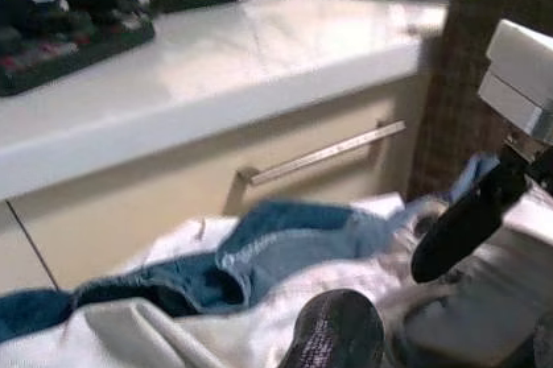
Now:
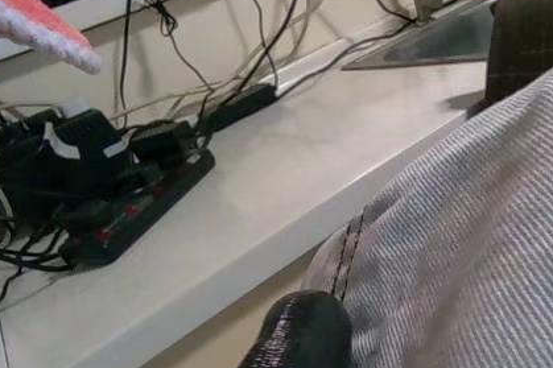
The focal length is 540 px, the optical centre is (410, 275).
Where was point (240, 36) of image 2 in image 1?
out of view
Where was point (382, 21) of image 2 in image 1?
out of view
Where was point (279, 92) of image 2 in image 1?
out of view
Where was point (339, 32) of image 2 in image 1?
out of view
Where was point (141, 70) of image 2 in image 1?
out of view
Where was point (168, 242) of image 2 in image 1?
[84, 87]
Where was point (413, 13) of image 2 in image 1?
out of view
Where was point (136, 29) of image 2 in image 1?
out of view
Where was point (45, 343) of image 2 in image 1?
out of view
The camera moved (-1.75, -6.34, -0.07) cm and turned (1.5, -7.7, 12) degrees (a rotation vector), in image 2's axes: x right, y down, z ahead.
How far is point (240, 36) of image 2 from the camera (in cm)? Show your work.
In image 1: out of view, so can't triangulate
Depth ≈ 91.8 cm
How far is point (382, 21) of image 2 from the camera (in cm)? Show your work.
In image 1: out of view, so can't triangulate
Depth ≈ 109.3 cm
